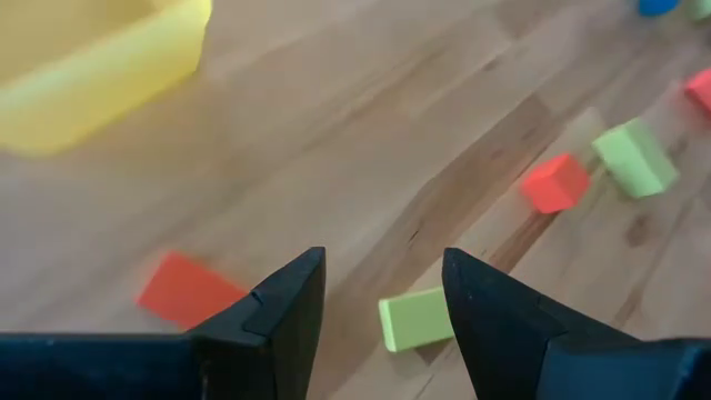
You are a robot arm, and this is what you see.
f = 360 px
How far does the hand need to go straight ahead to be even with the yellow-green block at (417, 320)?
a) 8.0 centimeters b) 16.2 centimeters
a) 8.0 centimeters
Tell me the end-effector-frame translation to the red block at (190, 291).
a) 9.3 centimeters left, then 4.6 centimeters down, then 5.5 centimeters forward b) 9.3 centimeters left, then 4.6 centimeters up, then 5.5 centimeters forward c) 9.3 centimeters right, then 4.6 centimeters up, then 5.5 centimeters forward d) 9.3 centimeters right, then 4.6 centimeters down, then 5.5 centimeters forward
a) 9.3 centimeters left, then 4.6 centimeters down, then 5.5 centimeters forward
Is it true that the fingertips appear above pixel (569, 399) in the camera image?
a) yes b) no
a) yes
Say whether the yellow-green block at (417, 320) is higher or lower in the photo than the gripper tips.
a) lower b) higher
a) lower
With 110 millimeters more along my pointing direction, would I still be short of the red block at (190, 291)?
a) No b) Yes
a) No
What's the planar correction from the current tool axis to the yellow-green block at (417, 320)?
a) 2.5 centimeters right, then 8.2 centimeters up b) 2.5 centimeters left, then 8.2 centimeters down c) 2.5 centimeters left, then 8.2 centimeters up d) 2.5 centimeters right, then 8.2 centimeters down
d) 2.5 centimeters right, then 8.2 centimeters down
